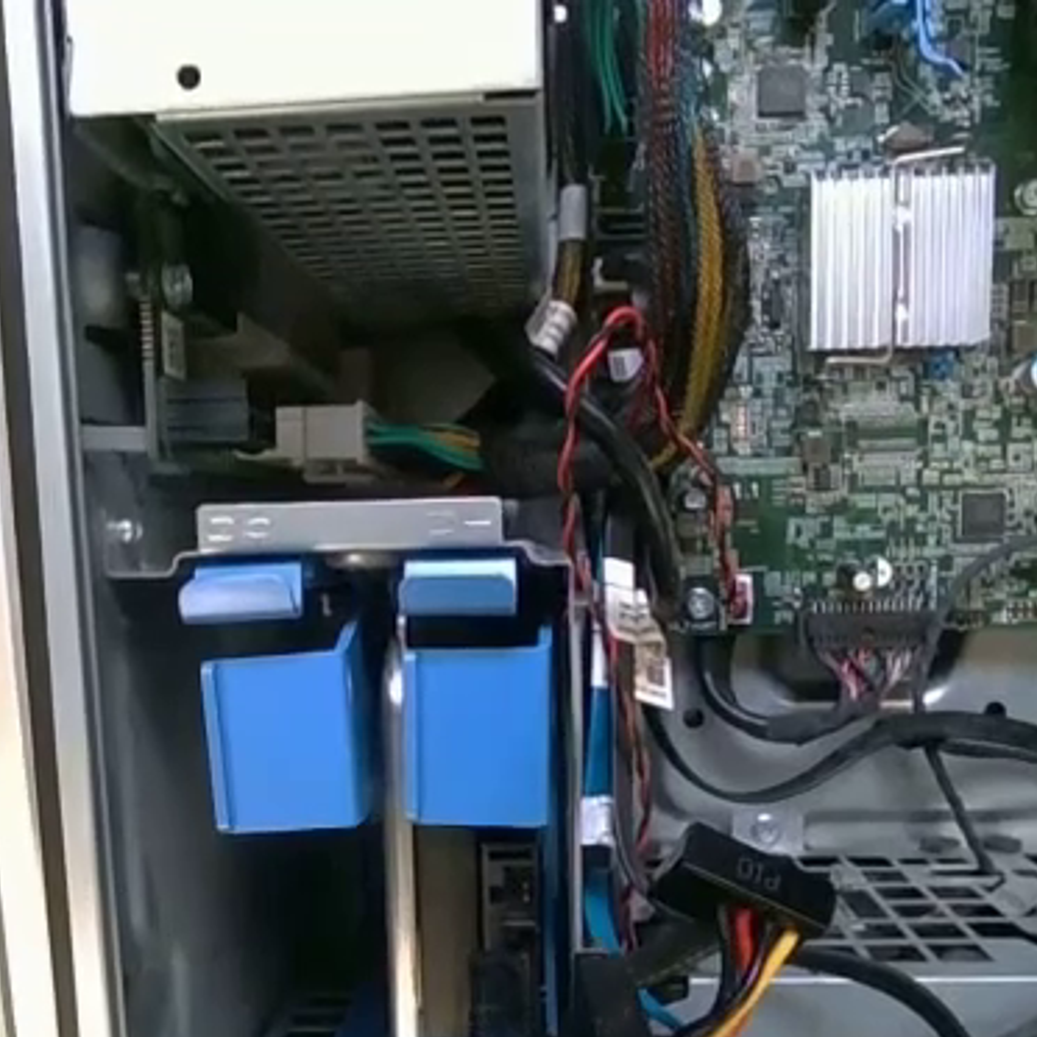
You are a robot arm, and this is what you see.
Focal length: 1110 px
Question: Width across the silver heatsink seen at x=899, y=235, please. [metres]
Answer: Something like 0.045 metres.

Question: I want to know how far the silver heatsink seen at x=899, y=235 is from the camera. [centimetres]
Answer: About 26.9 centimetres from the camera.

